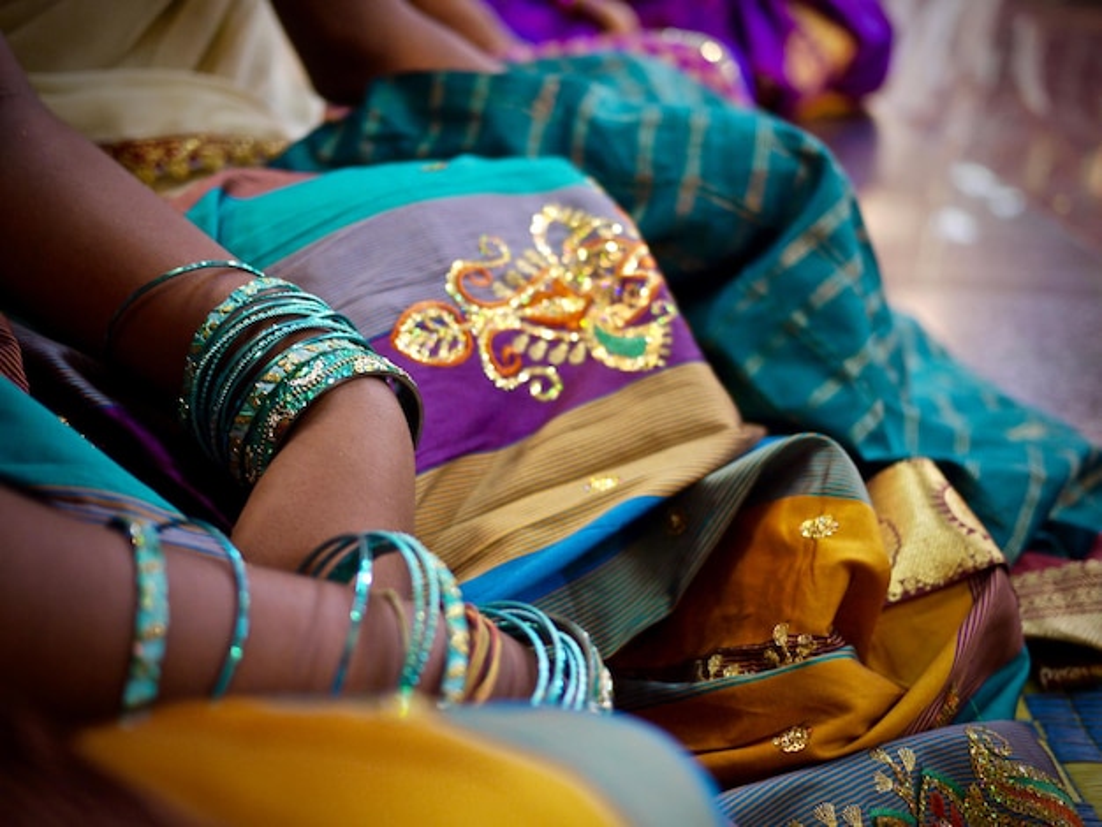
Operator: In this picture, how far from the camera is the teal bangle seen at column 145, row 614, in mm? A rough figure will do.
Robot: Approximately 522 mm
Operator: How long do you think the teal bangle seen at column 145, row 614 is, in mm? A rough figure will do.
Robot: Approximately 62 mm
